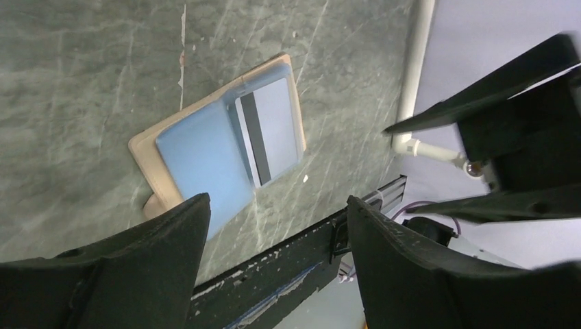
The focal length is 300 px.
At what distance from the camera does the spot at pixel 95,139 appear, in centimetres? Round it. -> approx. 16 centimetres
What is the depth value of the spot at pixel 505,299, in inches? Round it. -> approx. 2 inches
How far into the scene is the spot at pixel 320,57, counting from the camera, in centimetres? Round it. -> approx. 32 centimetres
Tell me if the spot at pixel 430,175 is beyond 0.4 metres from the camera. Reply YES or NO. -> YES
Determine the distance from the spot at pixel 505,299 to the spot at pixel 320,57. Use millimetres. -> approx. 305 millimetres
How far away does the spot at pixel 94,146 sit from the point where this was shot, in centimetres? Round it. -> approx. 16 centimetres
